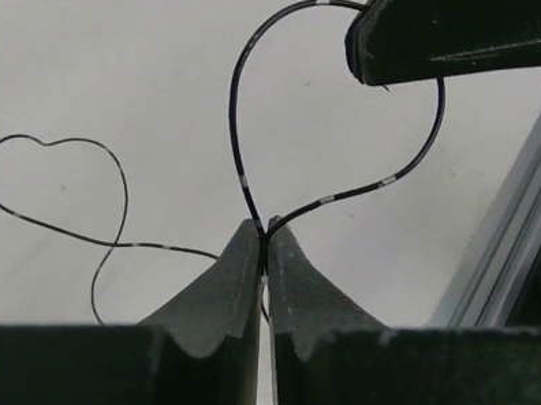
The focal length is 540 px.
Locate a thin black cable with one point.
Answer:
(234, 109)

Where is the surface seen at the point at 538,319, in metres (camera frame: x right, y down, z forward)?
(0.199, 0.088, 0.400)

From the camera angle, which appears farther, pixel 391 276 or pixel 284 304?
pixel 391 276

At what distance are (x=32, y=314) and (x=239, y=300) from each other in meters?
0.29

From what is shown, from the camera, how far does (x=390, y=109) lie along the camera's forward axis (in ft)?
1.51

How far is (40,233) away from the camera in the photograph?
35.2 cm

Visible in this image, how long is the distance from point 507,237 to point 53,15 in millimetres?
417

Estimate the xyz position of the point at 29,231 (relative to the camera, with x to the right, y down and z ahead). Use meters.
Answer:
(-0.164, 0.020, 0.351)

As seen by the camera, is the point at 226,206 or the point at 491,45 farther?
the point at 226,206

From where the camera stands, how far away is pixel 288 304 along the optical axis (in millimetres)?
87

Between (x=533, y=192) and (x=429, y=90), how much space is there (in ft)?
0.42

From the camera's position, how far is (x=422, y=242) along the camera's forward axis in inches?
16.23

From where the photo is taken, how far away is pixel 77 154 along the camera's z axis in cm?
38.0

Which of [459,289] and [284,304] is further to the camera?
[459,289]

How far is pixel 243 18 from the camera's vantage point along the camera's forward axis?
0.47 metres

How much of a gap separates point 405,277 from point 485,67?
0.31m

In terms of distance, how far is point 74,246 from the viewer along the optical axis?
13.91 inches

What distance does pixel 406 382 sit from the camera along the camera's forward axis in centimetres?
3.0
